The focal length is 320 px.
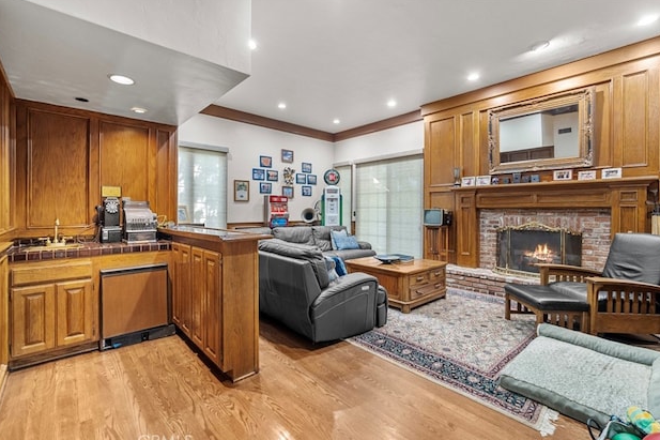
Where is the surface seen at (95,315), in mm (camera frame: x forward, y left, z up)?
(2693, 1997, -812)

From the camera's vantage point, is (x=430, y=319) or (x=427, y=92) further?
(x=427, y=92)

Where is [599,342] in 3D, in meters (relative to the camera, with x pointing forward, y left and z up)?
(2.51, -2.14, -0.97)

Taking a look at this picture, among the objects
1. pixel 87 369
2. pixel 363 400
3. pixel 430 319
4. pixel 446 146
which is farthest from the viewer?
pixel 446 146

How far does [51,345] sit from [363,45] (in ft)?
13.5

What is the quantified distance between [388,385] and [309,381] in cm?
56

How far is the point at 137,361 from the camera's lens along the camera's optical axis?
2540mm

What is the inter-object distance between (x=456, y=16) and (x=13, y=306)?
14.8 feet

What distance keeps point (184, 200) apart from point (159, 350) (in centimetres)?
305

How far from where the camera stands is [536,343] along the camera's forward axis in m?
2.69

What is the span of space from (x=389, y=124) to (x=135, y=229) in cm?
499

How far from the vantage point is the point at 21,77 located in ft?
8.03

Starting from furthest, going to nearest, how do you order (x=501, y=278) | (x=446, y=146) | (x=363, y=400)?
(x=446, y=146)
(x=501, y=278)
(x=363, y=400)

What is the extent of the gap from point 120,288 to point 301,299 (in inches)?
62.8

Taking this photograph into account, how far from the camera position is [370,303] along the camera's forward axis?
10.4 feet

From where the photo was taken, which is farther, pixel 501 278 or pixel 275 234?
pixel 275 234

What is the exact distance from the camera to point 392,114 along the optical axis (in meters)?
6.20

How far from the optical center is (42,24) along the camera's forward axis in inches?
69.6

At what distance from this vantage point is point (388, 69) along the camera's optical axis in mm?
4242

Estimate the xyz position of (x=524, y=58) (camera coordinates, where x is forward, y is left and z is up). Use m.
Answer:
(3.97, -2.42, 2.01)

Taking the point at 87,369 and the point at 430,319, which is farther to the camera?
the point at 430,319

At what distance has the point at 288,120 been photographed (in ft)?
21.4

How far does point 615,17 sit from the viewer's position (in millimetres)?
3141
